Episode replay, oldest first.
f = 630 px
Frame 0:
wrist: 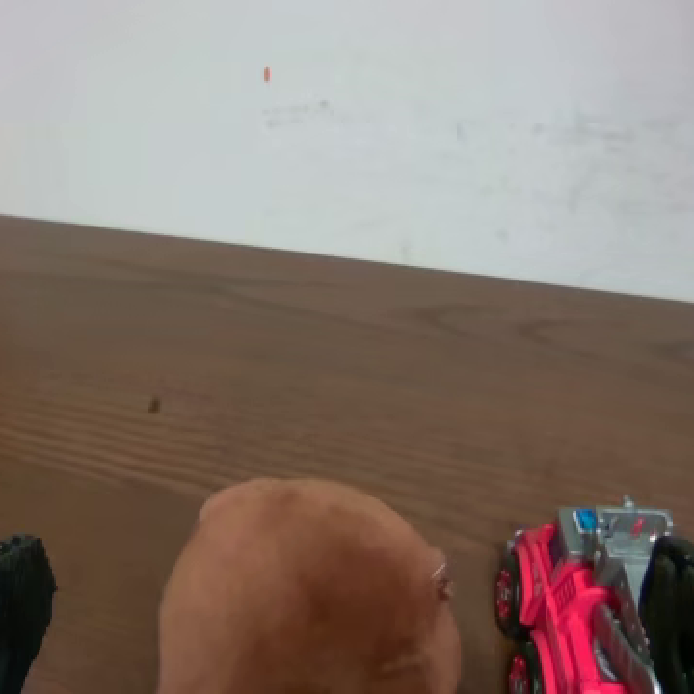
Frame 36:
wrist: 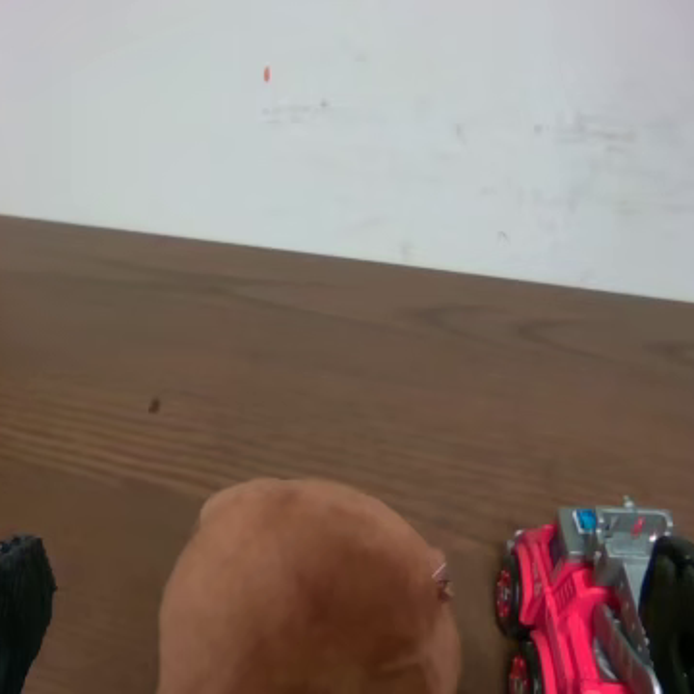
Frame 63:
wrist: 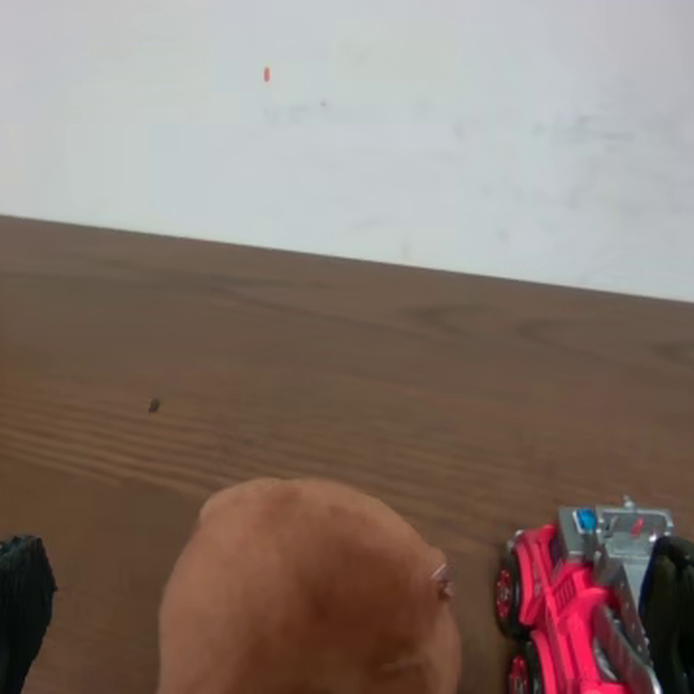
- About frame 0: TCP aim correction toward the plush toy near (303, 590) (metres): left by 0.010, down by 0.084
